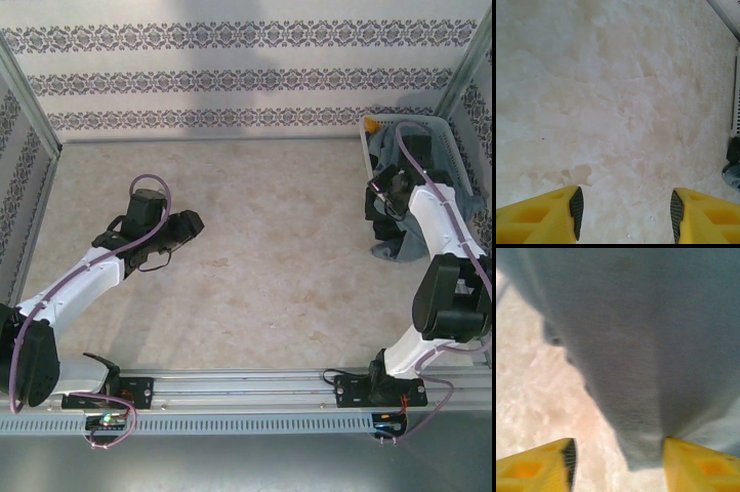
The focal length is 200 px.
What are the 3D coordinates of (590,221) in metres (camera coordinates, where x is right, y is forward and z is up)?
(-0.035, 0.250, -0.125)

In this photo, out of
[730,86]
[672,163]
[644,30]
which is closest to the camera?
[644,30]

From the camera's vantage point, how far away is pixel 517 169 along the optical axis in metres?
0.201

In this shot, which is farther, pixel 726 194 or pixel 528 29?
pixel 726 194

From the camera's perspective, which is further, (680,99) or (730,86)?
(730,86)

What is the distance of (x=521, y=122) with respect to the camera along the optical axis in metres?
0.205

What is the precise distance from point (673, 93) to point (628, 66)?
4.46 inches

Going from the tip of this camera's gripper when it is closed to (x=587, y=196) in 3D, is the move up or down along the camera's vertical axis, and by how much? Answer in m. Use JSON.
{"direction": "down", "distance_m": 0.058}

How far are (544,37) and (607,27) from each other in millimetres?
93

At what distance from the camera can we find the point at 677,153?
369 millimetres

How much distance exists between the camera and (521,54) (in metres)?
0.207

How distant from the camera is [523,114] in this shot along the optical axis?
20.6cm

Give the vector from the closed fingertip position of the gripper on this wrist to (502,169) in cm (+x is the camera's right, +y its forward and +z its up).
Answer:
(-11.5, 9.9, -1.0)

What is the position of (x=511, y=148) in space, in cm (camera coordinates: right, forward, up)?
(-10.4, 19.8, -2.6)

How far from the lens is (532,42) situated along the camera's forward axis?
8.43 inches

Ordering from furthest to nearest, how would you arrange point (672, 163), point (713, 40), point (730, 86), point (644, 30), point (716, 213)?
point (730, 86)
point (713, 40)
point (672, 163)
point (644, 30)
point (716, 213)

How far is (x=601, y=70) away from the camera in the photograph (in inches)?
10.58

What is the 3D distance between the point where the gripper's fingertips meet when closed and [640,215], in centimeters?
24.0

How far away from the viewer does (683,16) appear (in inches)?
15.72

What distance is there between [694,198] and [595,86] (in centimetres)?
20.8

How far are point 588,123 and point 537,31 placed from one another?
0.117 metres

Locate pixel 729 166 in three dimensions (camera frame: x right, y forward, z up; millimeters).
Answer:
(288, 504, -115)

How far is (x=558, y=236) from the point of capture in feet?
0.214

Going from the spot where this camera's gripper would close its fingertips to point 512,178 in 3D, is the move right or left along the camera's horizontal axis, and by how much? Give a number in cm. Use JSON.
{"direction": "left", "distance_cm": 10.7}

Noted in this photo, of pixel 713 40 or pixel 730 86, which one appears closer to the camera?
pixel 713 40

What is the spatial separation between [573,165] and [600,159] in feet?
0.128

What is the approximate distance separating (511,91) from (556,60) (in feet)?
0.198
